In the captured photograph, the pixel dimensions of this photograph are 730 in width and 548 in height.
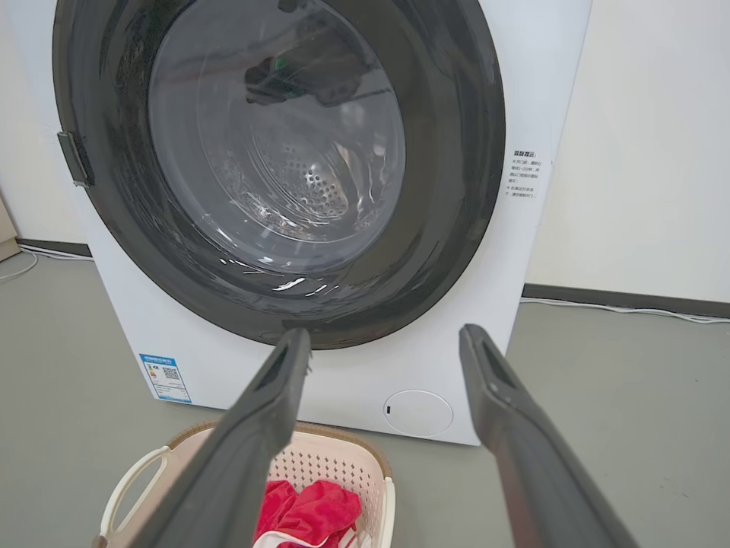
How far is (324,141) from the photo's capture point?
0.480 m

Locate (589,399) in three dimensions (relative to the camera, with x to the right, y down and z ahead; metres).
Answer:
(0.483, 0.267, 0.753)

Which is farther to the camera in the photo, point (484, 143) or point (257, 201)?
point (257, 201)

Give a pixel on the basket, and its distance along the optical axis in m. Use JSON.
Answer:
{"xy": [325, 457], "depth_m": 0.523}

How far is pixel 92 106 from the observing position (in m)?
0.439

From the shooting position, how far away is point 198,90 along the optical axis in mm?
463

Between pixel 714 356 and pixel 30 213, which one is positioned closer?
pixel 714 356

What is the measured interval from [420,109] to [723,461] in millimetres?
809

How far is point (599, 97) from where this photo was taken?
2.819 feet

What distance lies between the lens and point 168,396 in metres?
0.717

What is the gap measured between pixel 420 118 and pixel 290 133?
17.4 centimetres

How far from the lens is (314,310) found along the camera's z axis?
51.9 cm

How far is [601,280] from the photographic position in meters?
1.076

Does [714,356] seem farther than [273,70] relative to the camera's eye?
Yes

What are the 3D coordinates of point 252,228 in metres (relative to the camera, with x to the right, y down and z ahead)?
(-0.157, -0.064, 0.541)

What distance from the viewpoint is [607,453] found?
0.632 m

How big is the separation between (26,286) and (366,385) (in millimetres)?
1260

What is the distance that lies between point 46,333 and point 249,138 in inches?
35.31
